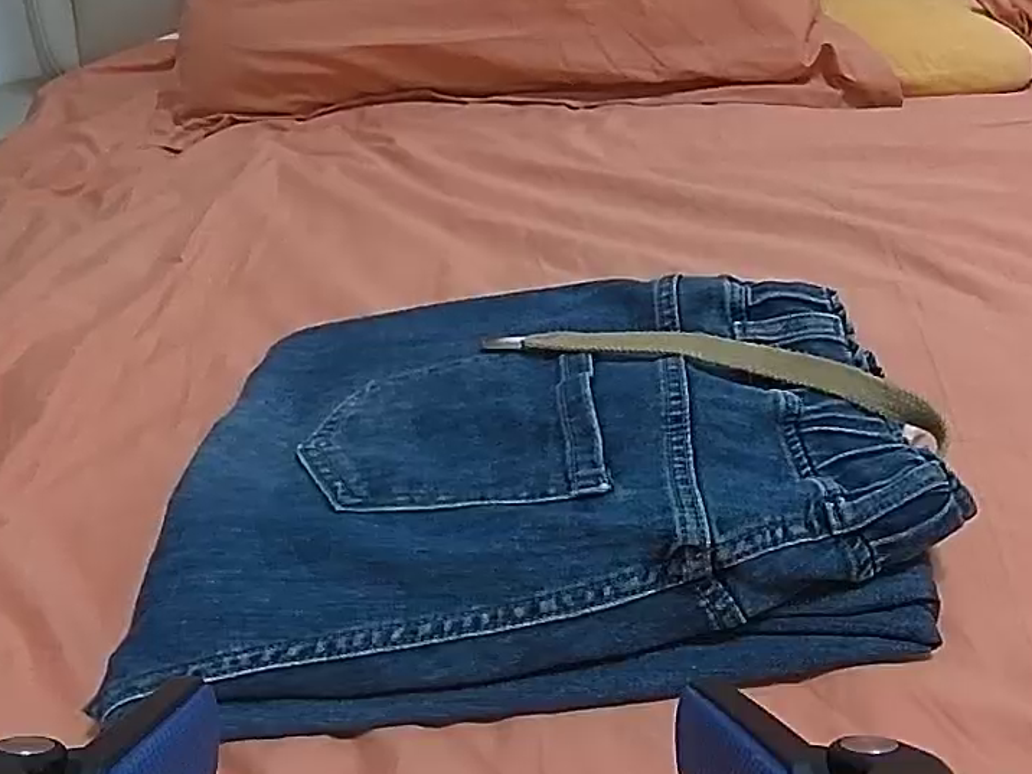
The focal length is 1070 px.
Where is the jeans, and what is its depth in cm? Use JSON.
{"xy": [412, 526], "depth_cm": 41.4}
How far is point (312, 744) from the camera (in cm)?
37.4
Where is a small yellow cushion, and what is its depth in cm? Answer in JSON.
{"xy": [933, 32], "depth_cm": 88.3}
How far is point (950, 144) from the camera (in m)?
0.755
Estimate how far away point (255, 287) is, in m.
0.688
